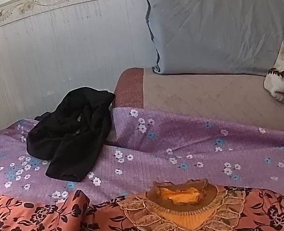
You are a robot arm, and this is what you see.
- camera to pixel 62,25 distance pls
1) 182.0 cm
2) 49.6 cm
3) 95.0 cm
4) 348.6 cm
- 3) 95.0 cm
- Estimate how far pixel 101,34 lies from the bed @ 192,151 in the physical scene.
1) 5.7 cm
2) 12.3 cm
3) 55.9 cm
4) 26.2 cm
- 3) 55.9 cm
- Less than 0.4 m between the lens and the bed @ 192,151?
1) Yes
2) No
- 2) No
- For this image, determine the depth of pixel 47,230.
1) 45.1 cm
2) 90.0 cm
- 1) 45.1 cm
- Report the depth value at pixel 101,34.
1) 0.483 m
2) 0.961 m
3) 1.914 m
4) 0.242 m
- 2) 0.961 m
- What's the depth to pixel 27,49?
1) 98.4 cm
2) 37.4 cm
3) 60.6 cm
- 1) 98.4 cm
